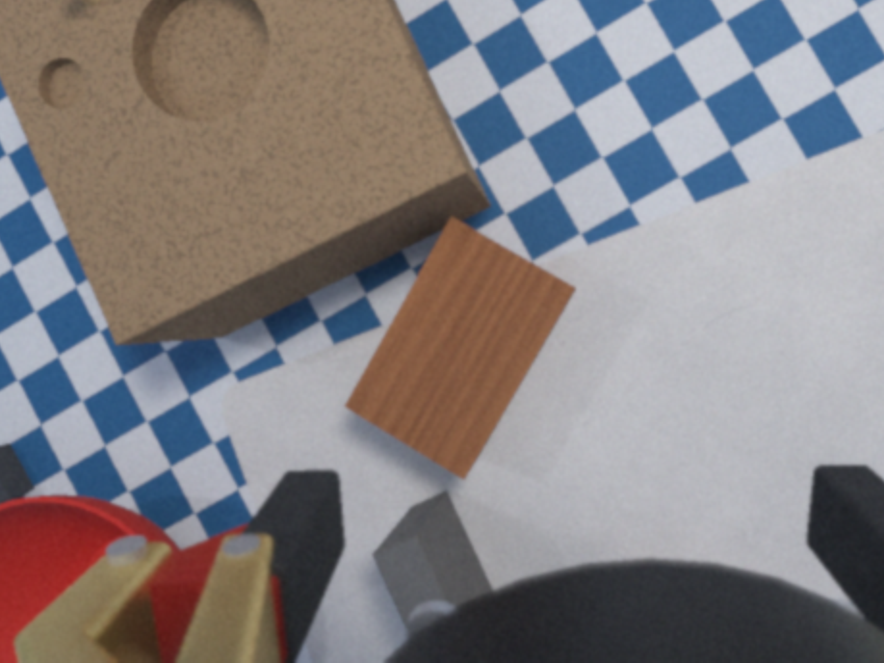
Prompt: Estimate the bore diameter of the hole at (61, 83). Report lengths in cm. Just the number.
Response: 1.8

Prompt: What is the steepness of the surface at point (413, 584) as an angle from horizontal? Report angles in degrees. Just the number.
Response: 0

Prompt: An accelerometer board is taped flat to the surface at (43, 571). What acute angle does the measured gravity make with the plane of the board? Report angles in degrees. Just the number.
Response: 39

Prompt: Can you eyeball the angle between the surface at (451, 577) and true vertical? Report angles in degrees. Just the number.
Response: 0

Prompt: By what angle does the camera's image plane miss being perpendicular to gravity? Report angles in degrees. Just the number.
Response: 11

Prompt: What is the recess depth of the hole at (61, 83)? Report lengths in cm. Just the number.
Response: 0.5

